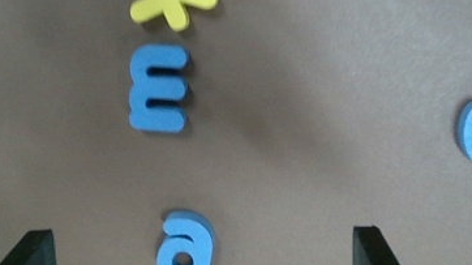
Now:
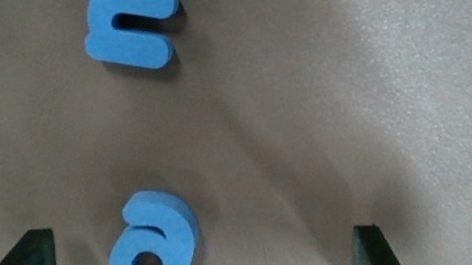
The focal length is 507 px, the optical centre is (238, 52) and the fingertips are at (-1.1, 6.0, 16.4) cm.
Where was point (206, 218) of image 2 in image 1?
[219, 226]
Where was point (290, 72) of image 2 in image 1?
[266, 125]
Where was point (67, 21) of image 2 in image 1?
[115, 105]
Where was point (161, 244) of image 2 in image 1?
[190, 246]
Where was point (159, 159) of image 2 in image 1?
[184, 189]
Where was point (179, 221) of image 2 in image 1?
[201, 230]
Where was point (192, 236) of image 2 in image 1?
[211, 240]
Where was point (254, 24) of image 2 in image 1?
[239, 95]
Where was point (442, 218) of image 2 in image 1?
[376, 212]
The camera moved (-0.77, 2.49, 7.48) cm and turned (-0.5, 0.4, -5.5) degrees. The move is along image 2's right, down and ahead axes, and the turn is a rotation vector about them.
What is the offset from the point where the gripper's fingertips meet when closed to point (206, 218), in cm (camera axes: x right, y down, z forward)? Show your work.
Same point in image 1: (219, 226)
Lens distortion: small
With the camera's turn undone = (219, 226) rotated by (0.5, -0.4, 5.5) degrees = (199, 218)
Disparity in x = 199 - 206 = -7 px, too small to triangulate
Depth by eye ≈ 15.2 cm
Right of the camera = (x - centre x) · depth / focal length = (206 - 238) · 15.2 / 507 = -1.0 cm
Down from the camera = (y - centre y) · depth / focal length = (218 - 52) · 15.2 / 507 = 5.0 cm
From the fingertips = (right, down, depth) - fingertips = (-1.0, 5.0, 15.2) - (-1.1, 6.0, 16.4) = (0.1, -1.0, -1.2) cm
Between the fingers? maybe
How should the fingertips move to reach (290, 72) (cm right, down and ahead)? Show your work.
Same point in image 1: (266, 125)
Lens distortion: small
With the camera's turn undone = (266, 125) rotated by (0.5, -0.4, 5.5) degrees = (256, 123)
Disparity in y = 123 - 72 = 51 px
Pixels from centre = 123 - 52 = 71 px
Depth = (focal length · move down - pixels from centre · move ahead) / disparity = (507 · 2.49 - 71 · 7.48) / 51 = (1262.43 - 531.08) / 51 = 731.35 / 51 = 14.3 cm
Right of the camera = (x - centre x) · depth / focal length = (290 - 238) · 14.3 / 507 = 1.5 cm
Down from the camera = (y - centre y) · depth / focal length = (72 - 52) · 14.3 / 507 = 0.6 cm
From the fingertips = (right, down, depth) - fingertips = (1.5, 0.6, 14.3) - (-1.1, 6.0, 16.4) = (2.6, -5.4, -2.1) cm
Between the fingers? no
